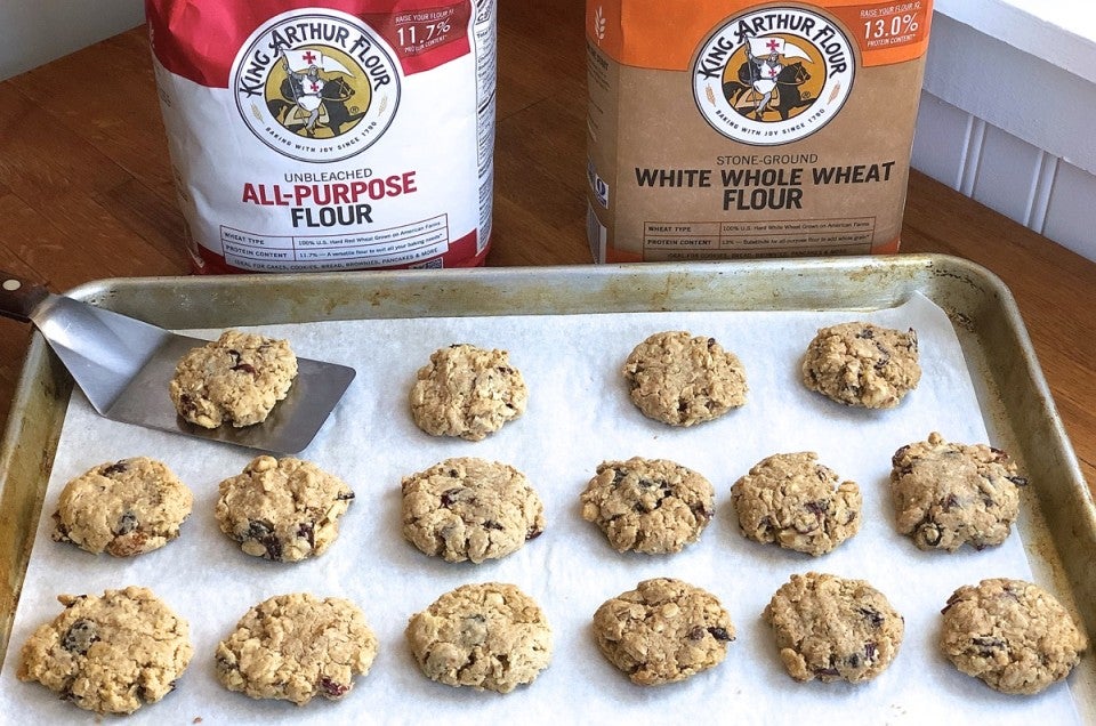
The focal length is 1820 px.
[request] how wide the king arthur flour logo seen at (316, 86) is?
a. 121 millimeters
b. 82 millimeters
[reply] b
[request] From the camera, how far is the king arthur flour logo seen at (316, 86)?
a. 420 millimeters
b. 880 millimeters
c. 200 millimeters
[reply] b
